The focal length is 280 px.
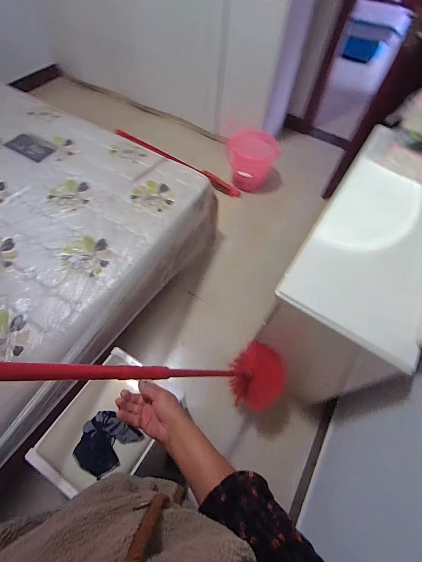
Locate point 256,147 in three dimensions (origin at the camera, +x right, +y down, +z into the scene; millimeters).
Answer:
(301, -884, 1868)

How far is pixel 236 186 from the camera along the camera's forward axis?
6.680 feet

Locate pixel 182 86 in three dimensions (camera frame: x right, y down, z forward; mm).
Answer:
(-234, -1589, 2307)

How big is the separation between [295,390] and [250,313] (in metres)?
0.86

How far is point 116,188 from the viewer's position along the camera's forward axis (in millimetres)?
1338

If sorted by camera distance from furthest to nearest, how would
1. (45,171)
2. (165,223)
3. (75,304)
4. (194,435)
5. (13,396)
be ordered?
(45,171) > (165,223) > (75,304) > (13,396) > (194,435)

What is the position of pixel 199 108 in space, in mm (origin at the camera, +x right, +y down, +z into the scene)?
(-96, -1411, 2314)

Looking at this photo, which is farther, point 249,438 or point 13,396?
point 249,438

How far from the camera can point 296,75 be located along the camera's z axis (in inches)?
83.18

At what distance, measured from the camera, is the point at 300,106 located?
92.91 inches

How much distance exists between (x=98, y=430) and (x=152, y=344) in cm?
65.2

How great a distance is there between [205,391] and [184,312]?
0.43 meters

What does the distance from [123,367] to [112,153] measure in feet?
4.27

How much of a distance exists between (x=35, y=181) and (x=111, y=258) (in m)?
0.61

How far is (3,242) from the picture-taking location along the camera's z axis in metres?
1.16

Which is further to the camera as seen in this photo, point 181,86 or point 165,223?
point 181,86

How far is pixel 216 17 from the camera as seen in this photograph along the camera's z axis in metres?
1.73

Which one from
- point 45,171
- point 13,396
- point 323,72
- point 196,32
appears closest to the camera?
point 13,396

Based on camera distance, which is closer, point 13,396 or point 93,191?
point 13,396

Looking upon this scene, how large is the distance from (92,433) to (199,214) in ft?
3.34

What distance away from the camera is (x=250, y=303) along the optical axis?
7.551 feet

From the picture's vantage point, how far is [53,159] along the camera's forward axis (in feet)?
4.68

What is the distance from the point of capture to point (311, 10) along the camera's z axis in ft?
5.84
